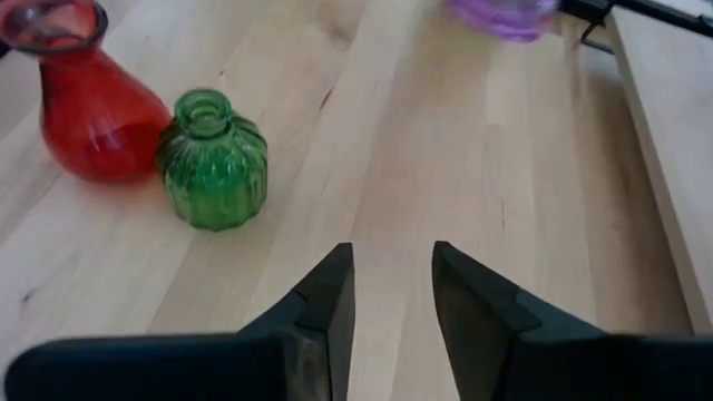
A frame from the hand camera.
(1) If the items were listed from top to bottom as they appear in the image, would the ribbed pink vase at [510, 18] come before the green vase at [212, 155]?
Solution: yes
(2) Would an arrow drawn from the gripper pointing toward the green vase at [212, 155] aim to the left or right?
Solution: left
(3) Exchanging the ribbed pink vase at [510, 18] with the red vase at [105, 116], does the ribbed pink vase at [510, 18] travel toward the image's left or right side?
Solution: left
(4) Facing the camera, which way do I nudge the ribbed pink vase at [510, 18] so it gets nearer the red vase at [105, 116], my right or left?
Solution: right
(5) If you scatter-plot the objects' pixel coordinates on matplotlib's default y-up axes without inverting them, which of the green vase at [212, 155] or the ribbed pink vase at [510, 18] is plotted higher?
Solution: the green vase
